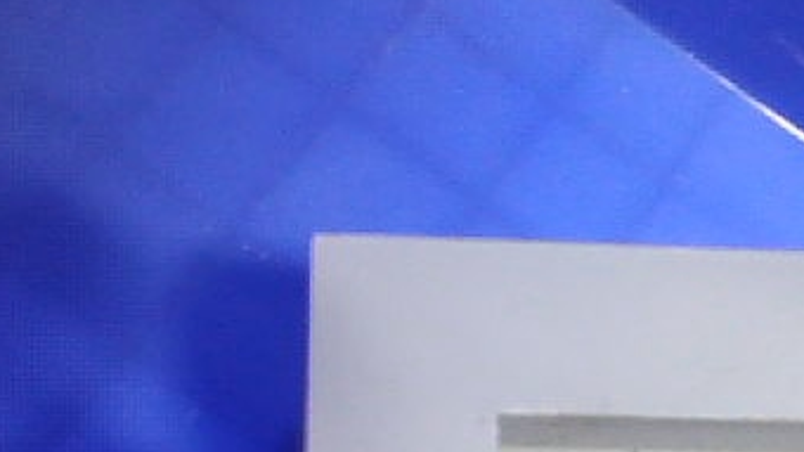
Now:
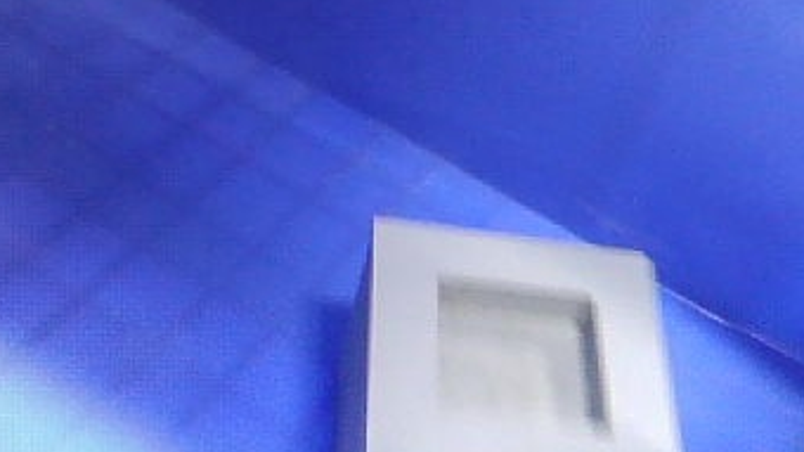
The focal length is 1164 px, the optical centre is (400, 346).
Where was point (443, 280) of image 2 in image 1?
[508, 416]
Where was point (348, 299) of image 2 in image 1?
[291, 251]
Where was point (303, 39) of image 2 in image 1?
out of view
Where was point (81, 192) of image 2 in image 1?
out of view
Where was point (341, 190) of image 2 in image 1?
out of view
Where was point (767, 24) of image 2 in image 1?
out of view
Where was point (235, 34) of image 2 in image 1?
out of view
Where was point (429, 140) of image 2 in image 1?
out of view
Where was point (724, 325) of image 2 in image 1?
out of view
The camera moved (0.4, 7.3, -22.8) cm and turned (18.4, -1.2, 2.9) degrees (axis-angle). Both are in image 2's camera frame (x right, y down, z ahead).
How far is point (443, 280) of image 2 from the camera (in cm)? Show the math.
Same point in image 1: (508, 416)
Lens distortion: small
Without the rotation = (508, 416) rotated by (-18.4, 1.2, -2.9) degrees = (556, 806)
Disparity in y = 806 - 280 = 526 px
Pixels from centre = 806 - 346 = 460 px
Depth = (focal length * move down - pixels from centre * move ahead) / disparity = (1164 * 7.3 - 460 * (-22.8)) / 526 = (8497.2 - (-10488)) / 526 = 18985.2 / 526 = 36.1 cm
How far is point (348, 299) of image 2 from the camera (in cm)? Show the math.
Same point in image 1: (291, 251)
Lens distortion: small
Without the rotation = (291, 251) rotated by (-18.4, 1.2, -2.9) degrees = (318, 635)
Disparity in y = 635 - 299 = 336 px
Pixels from centre = 635 - 346 = 289 px
Depth = (focal length * move down - pixels from centre * move ahead) / disparity = (1164 * 7.3 - 289 * (-22.8)) / 336 = (8497.2 - (-6589.2)) / 336 = 15086.4 / 336 = 44.9 cm
